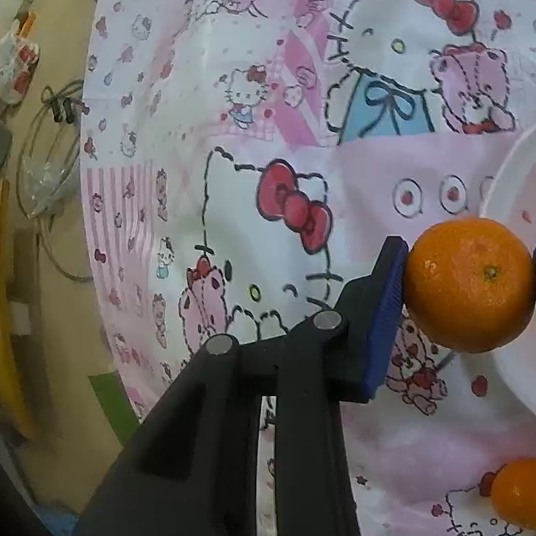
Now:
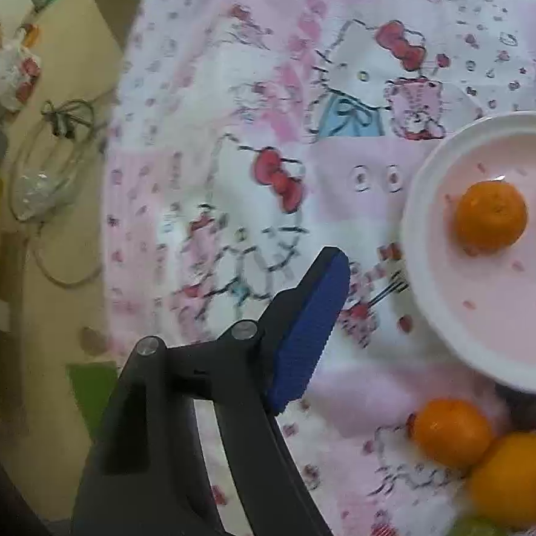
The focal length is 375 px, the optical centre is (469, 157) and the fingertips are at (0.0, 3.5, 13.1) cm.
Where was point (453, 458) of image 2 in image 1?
[535, 518]
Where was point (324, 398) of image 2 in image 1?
[386, 470]
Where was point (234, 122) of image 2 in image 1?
[226, 129]
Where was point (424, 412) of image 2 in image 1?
[501, 472]
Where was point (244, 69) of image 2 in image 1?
[236, 49]
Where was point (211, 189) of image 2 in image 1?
[206, 226]
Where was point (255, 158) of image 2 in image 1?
[259, 179]
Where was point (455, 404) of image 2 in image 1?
[535, 463]
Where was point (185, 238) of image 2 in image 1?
[185, 290]
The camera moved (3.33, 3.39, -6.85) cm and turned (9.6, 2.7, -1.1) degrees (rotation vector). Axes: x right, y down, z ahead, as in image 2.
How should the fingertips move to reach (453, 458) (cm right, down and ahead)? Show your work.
Match in image 1: (535, 518)
Lens distortion: too large to triangulate
Depth ≈ 15.2 cm
Right of the camera ≈ -0.9 cm
Down from the camera ≈ 16.1 cm
Offset = (right, down, depth) - fingertips = (-0.9, 16.1, 15.2) - (0.0, 3.5, 13.1) = (-0.9, 12.6, 2.1) cm
Is that point where the fingertips would close? no
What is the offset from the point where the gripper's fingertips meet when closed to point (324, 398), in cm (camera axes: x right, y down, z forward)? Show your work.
Match in image 1: (386, 470)
Lens distortion: too large to triangulate
Depth ≈ 16.7 cm
Right of the camera ≈ -8.1 cm
Down from the camera ≈ 13.6 cm
Offset = (right, down, depth) - fingertips = (-8.1, 13.6, 16.7) - (0.0, 3.5, 13.1) = (-8.1, 10.1, 3.6) cm
Is that point where the fingertips would close? no
